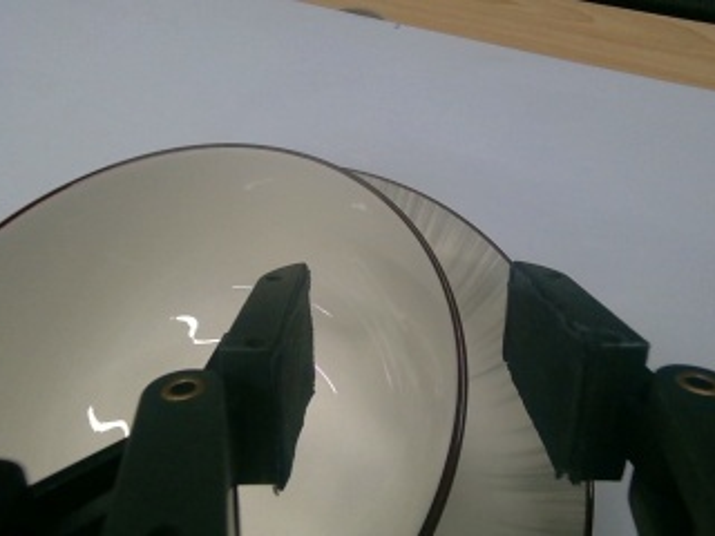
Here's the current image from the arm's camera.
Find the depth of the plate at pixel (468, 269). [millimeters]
Roughly 153mm.

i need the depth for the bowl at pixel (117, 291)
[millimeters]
That's 136mm.

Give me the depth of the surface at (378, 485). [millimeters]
Roughly 138mm.

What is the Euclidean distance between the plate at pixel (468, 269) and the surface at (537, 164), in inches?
Roughly 3.3in in a straight line.

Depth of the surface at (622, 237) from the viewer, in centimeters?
18.3cm, roughly.

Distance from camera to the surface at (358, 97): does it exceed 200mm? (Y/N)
Y

